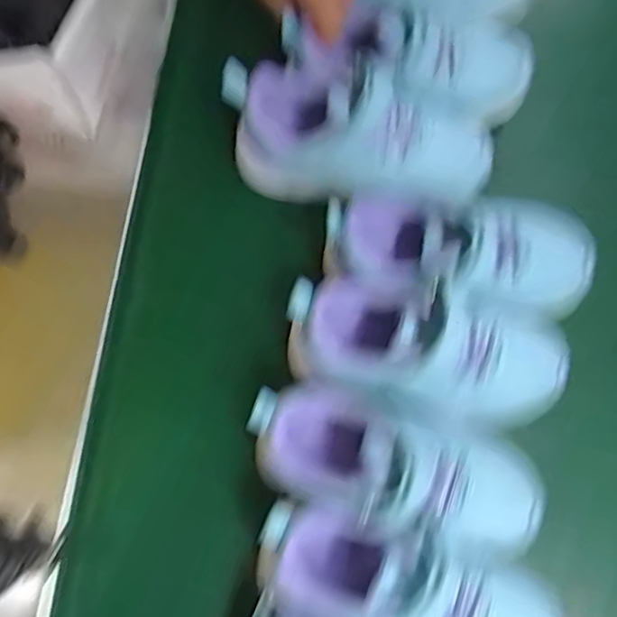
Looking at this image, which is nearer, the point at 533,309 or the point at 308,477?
the point at 308,477

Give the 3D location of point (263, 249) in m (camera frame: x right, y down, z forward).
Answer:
(-0.033, -0.044, 0.437)

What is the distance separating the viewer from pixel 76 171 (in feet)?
1.502

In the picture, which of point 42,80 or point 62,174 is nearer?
point 42,80

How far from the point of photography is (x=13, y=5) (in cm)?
36.3

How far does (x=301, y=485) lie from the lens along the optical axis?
0.351m

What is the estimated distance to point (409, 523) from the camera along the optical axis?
33.0 cm

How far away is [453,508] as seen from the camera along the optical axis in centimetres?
35.1

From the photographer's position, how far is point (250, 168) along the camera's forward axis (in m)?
0.431

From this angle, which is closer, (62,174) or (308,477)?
(308,477)

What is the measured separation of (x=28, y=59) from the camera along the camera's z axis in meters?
0.342

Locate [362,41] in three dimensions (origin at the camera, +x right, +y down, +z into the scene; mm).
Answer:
(36, -180, 398)

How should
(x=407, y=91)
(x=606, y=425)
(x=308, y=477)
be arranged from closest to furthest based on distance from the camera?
(x=308, y=477) → (x=407, y=91) → (x=606, y=425)

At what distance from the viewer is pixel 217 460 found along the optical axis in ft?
1.359

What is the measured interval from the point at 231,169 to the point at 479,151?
0.180 meters

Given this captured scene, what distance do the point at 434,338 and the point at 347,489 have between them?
4.00 inches

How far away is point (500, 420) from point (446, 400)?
0.054 metres

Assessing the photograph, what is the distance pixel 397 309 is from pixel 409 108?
139 millimetres

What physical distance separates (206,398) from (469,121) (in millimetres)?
274

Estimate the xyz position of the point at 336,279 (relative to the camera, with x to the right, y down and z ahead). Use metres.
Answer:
(0.018, -0.018, 0.368)

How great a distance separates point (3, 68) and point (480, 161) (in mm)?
307

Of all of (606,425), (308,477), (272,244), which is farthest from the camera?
(606,425)

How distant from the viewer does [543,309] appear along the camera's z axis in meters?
0.398
